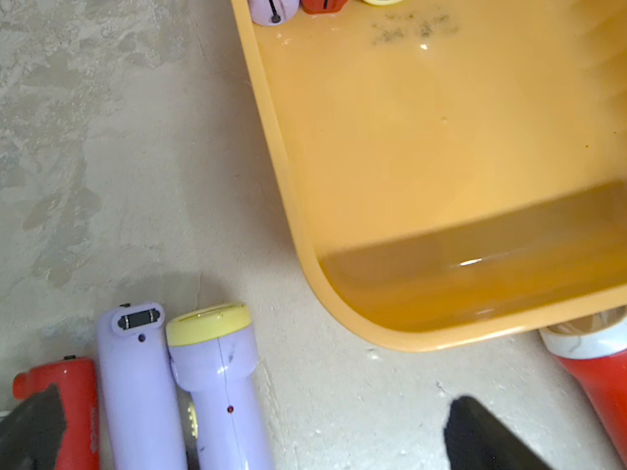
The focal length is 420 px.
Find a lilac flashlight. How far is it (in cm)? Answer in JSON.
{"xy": [212, 337], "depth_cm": 20.1}
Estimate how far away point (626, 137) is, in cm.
26.4
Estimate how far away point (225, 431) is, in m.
0.200
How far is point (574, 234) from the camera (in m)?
0.255
